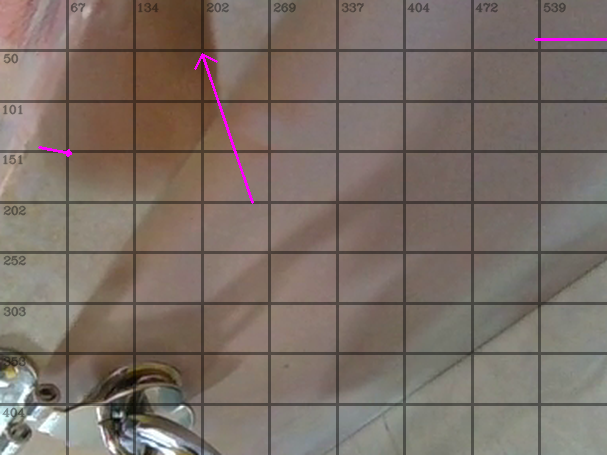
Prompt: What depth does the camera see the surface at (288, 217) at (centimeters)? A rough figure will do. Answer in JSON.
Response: {"value_cm": 7}

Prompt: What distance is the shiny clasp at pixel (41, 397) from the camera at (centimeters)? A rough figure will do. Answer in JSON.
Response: {"value_cm": 8}

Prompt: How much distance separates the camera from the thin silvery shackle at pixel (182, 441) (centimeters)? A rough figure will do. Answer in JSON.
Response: {"value_cm": 8}

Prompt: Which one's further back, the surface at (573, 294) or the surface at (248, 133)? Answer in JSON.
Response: {"value": "surface at (573, 294)"}

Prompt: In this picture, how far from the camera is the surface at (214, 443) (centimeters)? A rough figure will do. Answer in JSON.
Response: {"value_cm": 11}

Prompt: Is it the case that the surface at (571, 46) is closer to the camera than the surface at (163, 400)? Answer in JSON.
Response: {"value": true}

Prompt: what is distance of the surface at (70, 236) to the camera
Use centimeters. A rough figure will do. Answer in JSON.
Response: {"value_cm": 7}

